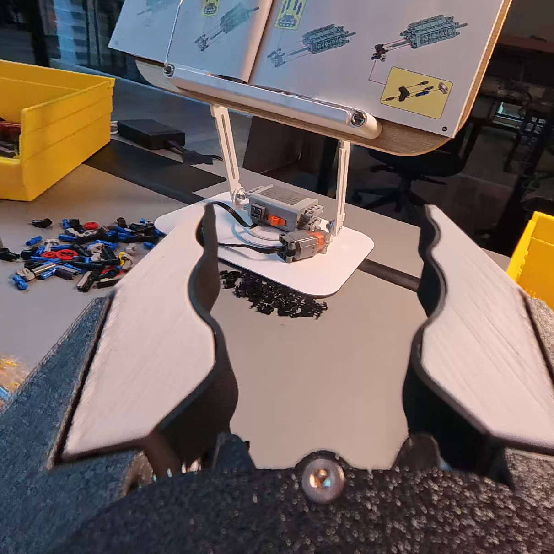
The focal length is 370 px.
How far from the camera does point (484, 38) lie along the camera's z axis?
242 millimetres

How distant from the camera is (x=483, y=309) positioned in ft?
0.270

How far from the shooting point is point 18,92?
61.2 cm

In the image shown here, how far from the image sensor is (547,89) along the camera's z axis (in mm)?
1361

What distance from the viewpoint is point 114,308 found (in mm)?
93

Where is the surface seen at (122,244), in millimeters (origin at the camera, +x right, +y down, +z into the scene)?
(-151, -37, 394)

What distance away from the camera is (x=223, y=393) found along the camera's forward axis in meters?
0.075

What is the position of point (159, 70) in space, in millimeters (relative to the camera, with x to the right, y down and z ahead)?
(-115, -210, 369)

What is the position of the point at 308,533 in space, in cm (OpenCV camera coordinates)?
(0.5, 3.2, 5.0)

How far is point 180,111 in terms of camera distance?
404.4cm

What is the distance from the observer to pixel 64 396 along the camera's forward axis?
0.075 meters

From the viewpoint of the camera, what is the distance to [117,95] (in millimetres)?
4253
